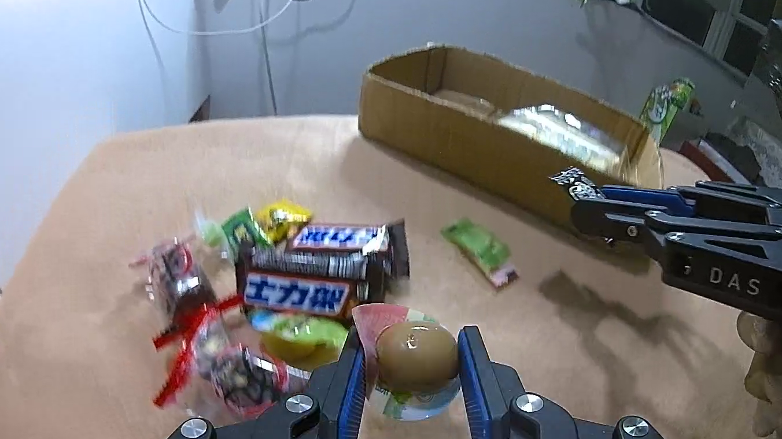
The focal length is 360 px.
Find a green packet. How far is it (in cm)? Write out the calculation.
Pixel: (477, 242)
Edge pixels: (455, 222), (514, 279)
Size in pixels = √((514 − 455)² + (279 − 222)²) = 82 px
Physical size ≈ 5.7 cm
Depth = focal length × physical size ÷ size in pixels = 360 × 5.7 ÷ 82 = 25.0 cm
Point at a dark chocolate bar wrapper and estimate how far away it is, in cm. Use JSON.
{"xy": [387, 240], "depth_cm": 20.5}
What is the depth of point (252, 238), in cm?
20.3
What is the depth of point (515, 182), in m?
0.257
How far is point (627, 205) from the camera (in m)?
0.141
